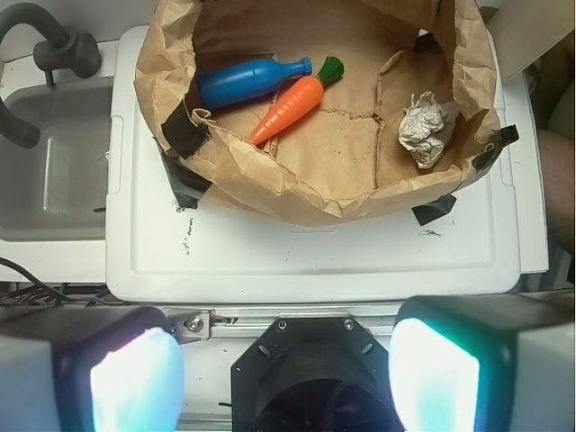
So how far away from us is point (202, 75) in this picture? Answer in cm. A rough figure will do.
Approximately 28cm.
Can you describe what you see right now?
I see an open brown paper bag holding a blue bottle, an orange carrot and a crumpled whitish wad, on a white surface beside a grey sink, with parts of my gripper at the bottom.
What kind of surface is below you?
It is a white, plastic-looking surface next to a grey sink with a faucet.
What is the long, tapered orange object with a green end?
A toy carrot
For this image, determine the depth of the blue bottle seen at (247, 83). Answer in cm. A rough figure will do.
Approximately 27cm.
